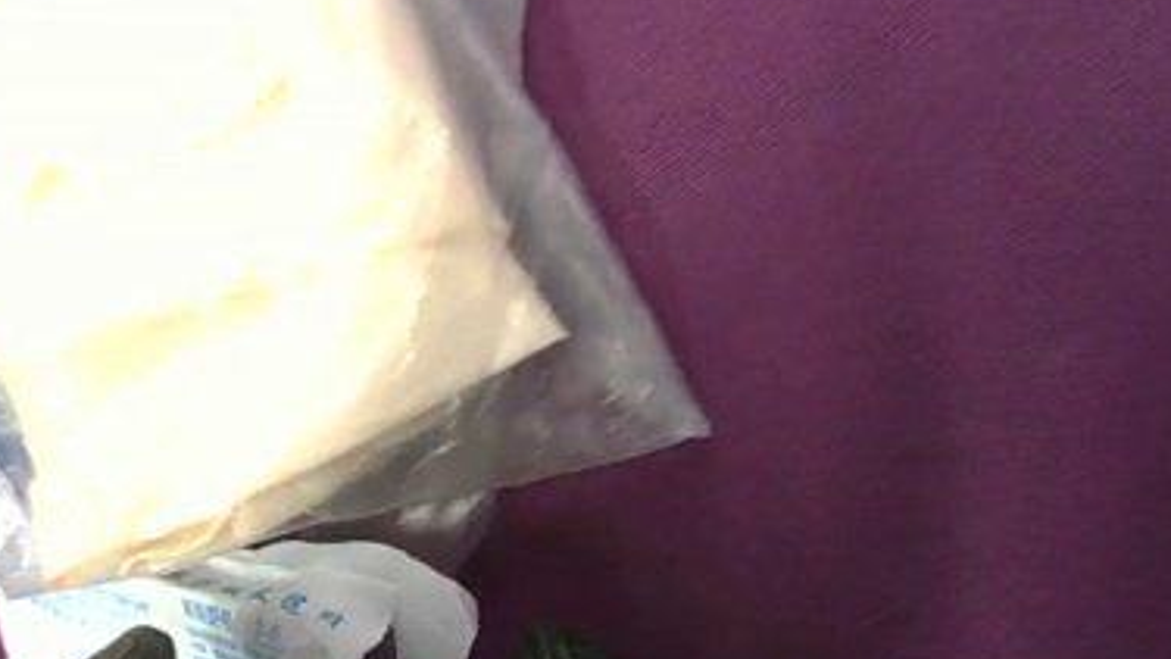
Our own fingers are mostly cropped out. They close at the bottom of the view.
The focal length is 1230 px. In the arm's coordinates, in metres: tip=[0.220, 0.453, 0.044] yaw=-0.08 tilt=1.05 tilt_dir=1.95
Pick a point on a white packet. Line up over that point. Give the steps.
White packet: at (270, 626)
Spot straight below the gripper: (341, 649)
Error right in the image ≈ -0.011 m
Error up in the image ≈ 0.002 m
Image right, in the arm's axes = (cos(yaw), sin(yaw)) = (cos(-0.08), sin(-0.08)) = (0.997, -0.080)
Image up, in the arm's axes = (-sin(yaw), cos(yaw)) = (0.080, 0.997)
Move = error right × image right + error up × image up = -0.011 × (0.997, -0.080) + 0.002 × (0.080, 0.997) = (-0.011, 0.003) m
New position = tip + move = (0.220, 0.453) + (-0.011, 0.003) = (0.209, 0.456) m
Distance to move = √((-0.011)² + 0.003²) = 0.011 m
Lined up before the move (within 0.02 m)? 0.011 < 0.02, so yes
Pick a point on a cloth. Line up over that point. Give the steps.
Cloth: at (972, 85)
Spot straight below the gripper: (341, 649)
Error right in the image ≈ 0.069 m
Error up in the image ≈ 0.059 m
Image right, in the arm's axes = (cos(yaw), sin(yaw)) = (cos(-0.08), sin(-0.08)) = (0.997, -0.080)
Image up, in the arm's axes = (-sin(yaw), cos(yaw)) = (0.080, 0.997)
Move = error right × image right + error up × image up = 0.069 × (0.997, -0.080) + 0.059 × (0.080, 0.997) = (0.074, 0.053) m
New position = tip + move = (0.220, 0.453) + (0.074, 0.053) = (0.294, 0.506) m
Distance to move = √(0.074² + 0.053²) = 0.091 m
Lined up before the move (within 0.02 m)? 0.091 ≥ 0.02, so no
